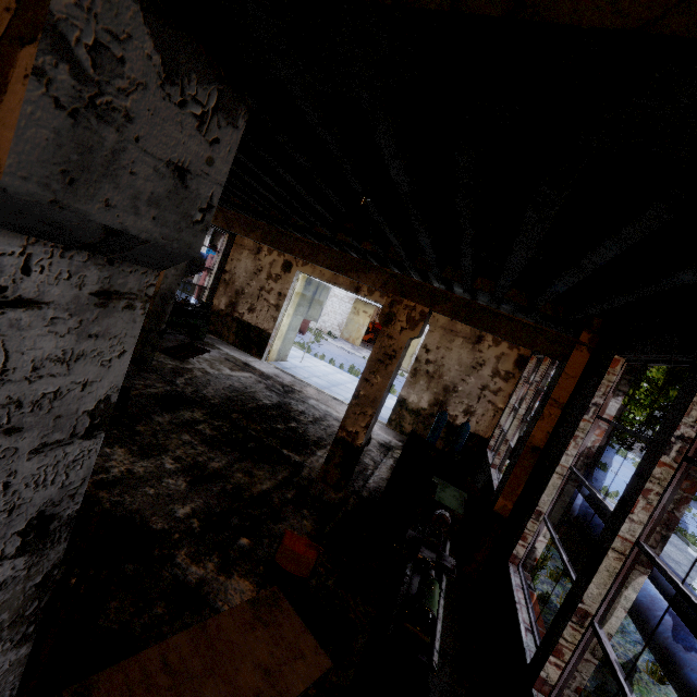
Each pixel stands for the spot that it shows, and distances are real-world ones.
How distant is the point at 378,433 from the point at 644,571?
859cm

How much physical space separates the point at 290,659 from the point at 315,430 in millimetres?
6716

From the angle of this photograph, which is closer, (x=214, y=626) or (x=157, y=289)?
(x=214, y=626)

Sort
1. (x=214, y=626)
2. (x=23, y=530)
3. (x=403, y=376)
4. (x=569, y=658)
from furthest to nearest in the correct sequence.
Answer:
(x=403, y=376), (x=569, y=658), (x=214, y=626), (x=23, y=530)

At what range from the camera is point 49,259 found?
0.95 meters

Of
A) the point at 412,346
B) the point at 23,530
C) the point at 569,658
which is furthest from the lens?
the point at 412,346

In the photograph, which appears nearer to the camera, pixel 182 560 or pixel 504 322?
pixel 182 560

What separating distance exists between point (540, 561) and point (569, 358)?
14.0 feet

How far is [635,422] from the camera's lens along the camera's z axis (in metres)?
9.90

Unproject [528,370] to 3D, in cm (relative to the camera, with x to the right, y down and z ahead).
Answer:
(542, 67, 1048)

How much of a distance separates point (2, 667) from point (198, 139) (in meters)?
2.12

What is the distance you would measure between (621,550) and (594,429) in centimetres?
206

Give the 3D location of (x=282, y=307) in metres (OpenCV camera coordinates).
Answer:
(-2.61, -1.62, 13.79)

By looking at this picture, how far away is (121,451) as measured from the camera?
541 cm

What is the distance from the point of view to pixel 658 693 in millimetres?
5234

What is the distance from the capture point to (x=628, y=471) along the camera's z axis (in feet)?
91.2

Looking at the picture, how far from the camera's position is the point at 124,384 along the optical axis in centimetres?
750

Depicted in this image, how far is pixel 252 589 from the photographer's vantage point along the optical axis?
4.03m

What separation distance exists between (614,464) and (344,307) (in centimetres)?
2598

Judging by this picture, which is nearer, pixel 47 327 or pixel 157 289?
pixel 47 327

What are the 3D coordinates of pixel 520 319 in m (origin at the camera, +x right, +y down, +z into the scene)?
(2.84, -0.48, 5.77)

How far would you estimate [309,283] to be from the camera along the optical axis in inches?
578

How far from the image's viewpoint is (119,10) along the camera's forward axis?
0.75 metres
